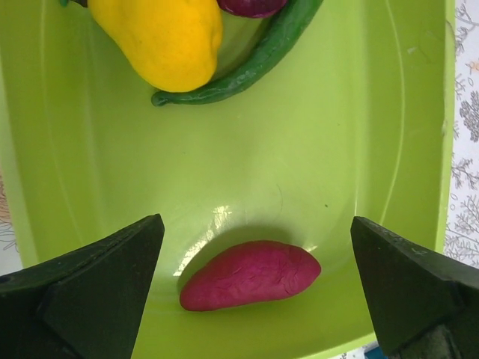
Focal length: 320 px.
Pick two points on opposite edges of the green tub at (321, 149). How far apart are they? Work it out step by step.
Physical span: about 28.0 cm
Edge pixels: (4, 179), (447, 179)
Apparent span = 447 - 4 = 443 px
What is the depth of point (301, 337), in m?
0.239
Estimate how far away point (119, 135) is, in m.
0.246
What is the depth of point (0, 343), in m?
0.059
